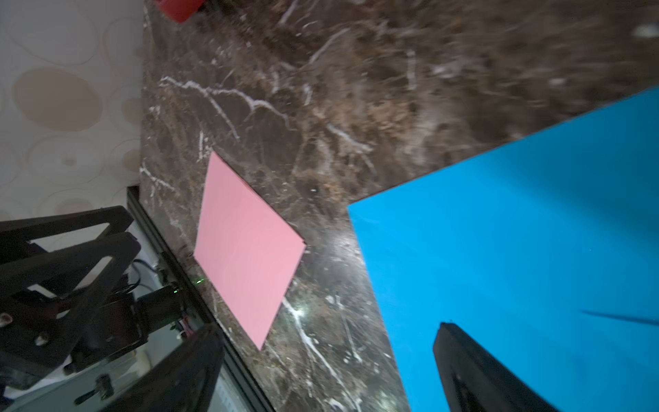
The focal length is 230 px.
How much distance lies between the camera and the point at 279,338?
0.291 m

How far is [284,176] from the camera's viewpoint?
0.246 meters

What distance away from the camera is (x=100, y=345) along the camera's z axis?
0.306 meters

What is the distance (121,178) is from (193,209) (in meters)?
0.306

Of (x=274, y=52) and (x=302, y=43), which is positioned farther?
(x=274, y=52)

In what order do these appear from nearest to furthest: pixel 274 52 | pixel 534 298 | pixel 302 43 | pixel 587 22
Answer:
1. pixel 587 22
2. pixel 534 298
3. pixel 302 43
4. pixel 274 52

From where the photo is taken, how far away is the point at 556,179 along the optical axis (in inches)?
4.97

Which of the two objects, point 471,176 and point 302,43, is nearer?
point 471,176

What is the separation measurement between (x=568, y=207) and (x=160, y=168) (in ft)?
1.772

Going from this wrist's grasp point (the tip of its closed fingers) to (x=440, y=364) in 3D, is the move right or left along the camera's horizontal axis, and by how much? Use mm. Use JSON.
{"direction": "right", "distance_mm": 47}

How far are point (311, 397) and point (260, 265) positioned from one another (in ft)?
0.513

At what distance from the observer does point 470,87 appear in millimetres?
142

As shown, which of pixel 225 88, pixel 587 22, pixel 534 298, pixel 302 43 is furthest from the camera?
pixel 225 88

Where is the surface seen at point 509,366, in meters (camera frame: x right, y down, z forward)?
(0.120, 0.099, 0.151)

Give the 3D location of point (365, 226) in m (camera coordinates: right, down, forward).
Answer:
(0.033, 0.017, 0.198)

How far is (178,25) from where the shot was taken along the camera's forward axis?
1.061 ft

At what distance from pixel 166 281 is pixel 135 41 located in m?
0.426

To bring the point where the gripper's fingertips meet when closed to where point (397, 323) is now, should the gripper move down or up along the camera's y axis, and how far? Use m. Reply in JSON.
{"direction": "down", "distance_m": 0.042}

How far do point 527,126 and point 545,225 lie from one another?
2.10 inches

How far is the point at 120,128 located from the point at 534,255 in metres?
0.677

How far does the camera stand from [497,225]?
0.144m

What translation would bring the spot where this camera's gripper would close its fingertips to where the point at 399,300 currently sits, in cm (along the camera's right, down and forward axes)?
(5.8, 2.3, 9.5)

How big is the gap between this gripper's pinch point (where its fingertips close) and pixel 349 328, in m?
0.144

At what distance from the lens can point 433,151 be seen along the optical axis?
160mm

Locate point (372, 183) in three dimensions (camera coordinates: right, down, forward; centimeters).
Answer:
(3.7, -1.6, 18.9)

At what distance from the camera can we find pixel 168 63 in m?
0.355

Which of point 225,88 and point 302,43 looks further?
point 225,88
